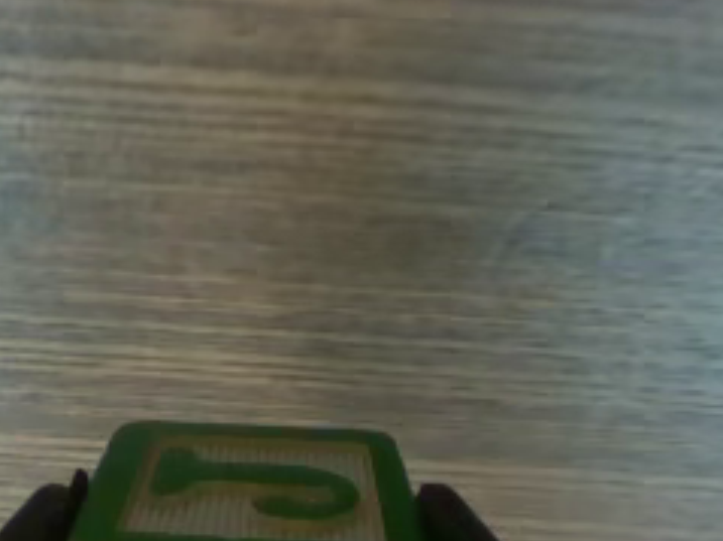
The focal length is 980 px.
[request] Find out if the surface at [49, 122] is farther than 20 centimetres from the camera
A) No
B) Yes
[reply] A
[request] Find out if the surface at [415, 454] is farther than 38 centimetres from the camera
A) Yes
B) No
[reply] B
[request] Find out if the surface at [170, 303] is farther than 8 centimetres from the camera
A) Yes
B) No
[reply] A
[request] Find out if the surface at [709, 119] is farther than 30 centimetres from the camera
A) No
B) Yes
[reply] A
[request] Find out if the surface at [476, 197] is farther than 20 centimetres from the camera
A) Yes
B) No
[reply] B
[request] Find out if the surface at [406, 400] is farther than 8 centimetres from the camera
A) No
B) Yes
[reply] B
